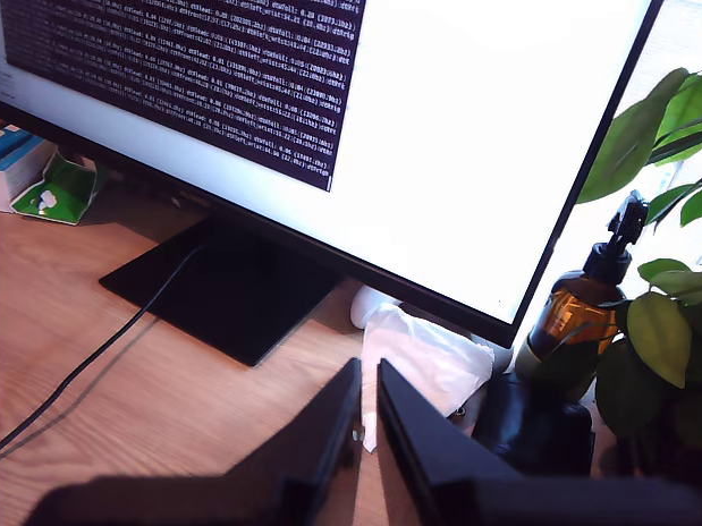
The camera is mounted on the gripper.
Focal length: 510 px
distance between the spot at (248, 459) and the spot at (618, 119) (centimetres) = 27.5
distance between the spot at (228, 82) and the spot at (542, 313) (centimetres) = 32.0
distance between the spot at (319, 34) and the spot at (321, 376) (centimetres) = 27.5
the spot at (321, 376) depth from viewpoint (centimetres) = 45.4
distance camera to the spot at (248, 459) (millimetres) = 84
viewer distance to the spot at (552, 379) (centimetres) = 43.9
